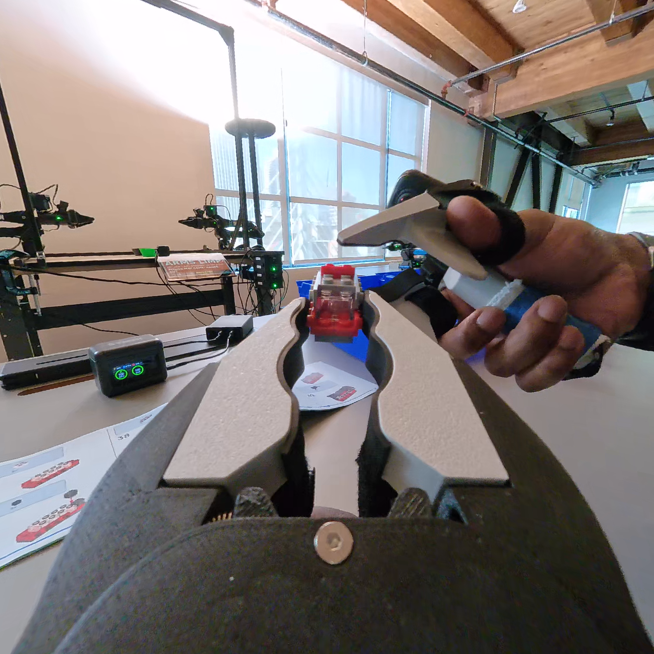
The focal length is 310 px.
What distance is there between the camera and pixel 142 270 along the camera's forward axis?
2321 mm

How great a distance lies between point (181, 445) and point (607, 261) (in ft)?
0.76

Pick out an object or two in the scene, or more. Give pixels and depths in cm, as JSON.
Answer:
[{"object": "lego model", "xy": [335, 306], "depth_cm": 12.9}, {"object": "small black box", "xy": [229, 327], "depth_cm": 59.8}, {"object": "black charging case", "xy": [127, 364], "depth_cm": 39.3}, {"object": "open instruction booklet", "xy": [20, 496], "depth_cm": 23.5}]

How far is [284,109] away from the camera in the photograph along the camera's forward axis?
2991 millimetres

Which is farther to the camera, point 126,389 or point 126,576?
point 126,389

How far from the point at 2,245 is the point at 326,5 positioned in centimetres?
331.1

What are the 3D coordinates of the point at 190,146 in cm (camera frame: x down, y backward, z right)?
(-139.8, -247.8, -105.7)

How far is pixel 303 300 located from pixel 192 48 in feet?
10.43

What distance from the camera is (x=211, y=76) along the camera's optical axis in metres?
2.47

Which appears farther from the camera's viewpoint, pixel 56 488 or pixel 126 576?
pixel 56 488

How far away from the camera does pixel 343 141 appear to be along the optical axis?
3.56m

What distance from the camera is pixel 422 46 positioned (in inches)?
144.34

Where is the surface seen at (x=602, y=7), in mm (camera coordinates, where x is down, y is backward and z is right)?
(-3041, -2978, 2622)

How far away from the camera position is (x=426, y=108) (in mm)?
4236

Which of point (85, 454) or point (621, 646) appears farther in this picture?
point (85, 454)

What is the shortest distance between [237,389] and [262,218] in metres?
3.29

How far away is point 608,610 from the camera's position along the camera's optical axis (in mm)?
45

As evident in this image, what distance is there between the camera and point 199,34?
7.782ft
